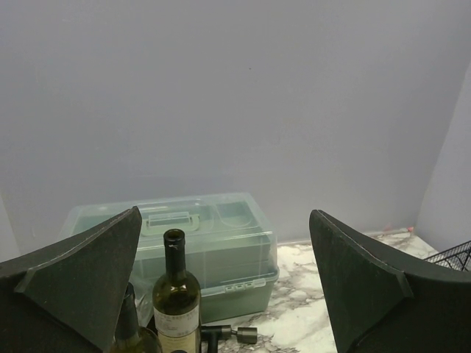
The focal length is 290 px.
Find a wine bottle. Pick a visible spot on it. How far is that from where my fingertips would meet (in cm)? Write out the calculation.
Where the fingertips would meet: at (224, 216), depth ~ 14.9 cm
Wine bottle: at (177, 292), depth ~ 41.6 cm
Forward = object depth - fingertip depth = 41.6 - 14.9 = 26.7 cm
Right of the fingertips ~ -8.0 cm
Down from the fingertips ~ 14.3 cm
Total distance = sqrt(forward**2 + right**2 + down**2) = sqrt(26.7**2 + (-8.0)**2 + 14.3**2) = 31.3 cm
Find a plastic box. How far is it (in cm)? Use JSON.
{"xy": [231, 239], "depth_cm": 53.9}
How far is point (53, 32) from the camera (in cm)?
54.5
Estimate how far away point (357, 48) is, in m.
0.698
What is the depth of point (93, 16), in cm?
55.0
